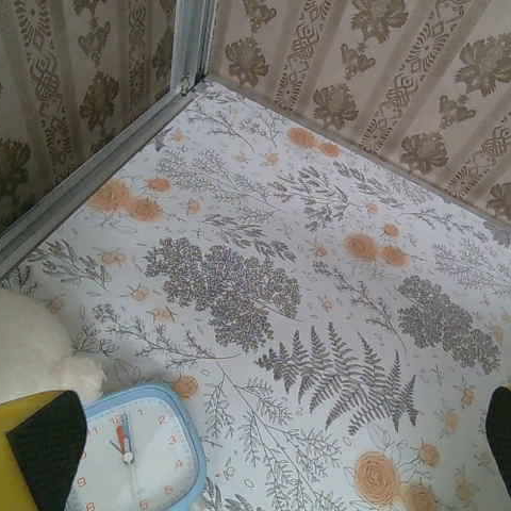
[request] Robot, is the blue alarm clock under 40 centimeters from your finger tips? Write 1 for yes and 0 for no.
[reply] 1
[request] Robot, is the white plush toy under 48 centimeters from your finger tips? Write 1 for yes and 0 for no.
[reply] 1
